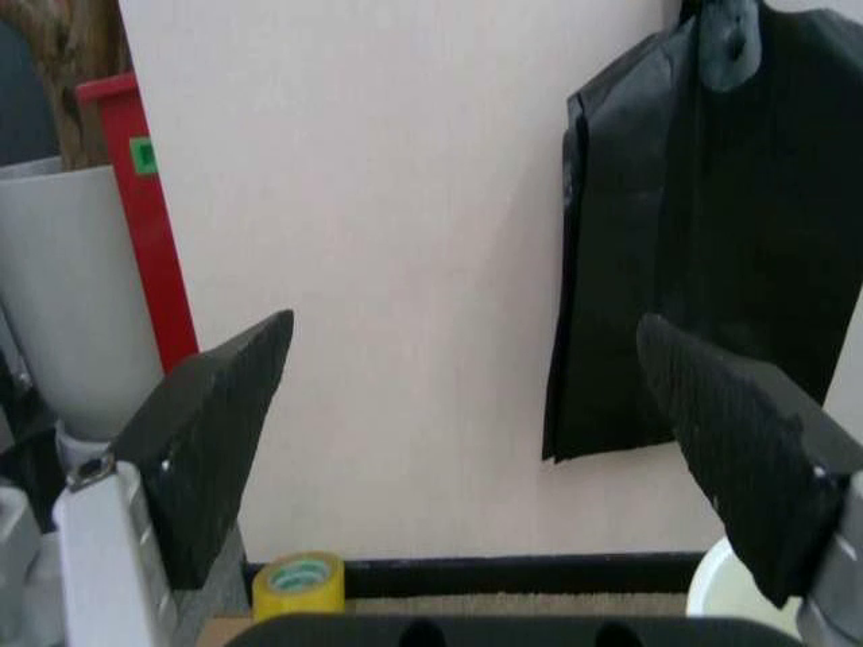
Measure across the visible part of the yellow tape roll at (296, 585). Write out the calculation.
True size ≈ 11.7 cm
Opposite edges: (252, 591), (343, 579)
Apparent size = √((343 − 252)² + (591 − 579)²) = 92 px
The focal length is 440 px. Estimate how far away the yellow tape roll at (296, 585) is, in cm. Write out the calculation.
Distance = focal length × true size ÷ apparent size = 440 × 11.7 ÷ 92 = 56.0 cm
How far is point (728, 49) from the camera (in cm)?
40.1
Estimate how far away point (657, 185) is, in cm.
41.8
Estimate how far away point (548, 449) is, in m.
0.497
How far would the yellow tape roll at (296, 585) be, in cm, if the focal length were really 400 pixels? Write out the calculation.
Distance = focal length × true size ÷ apparent size = 400 × 11.7 ÷ 92 = 50.9 cm
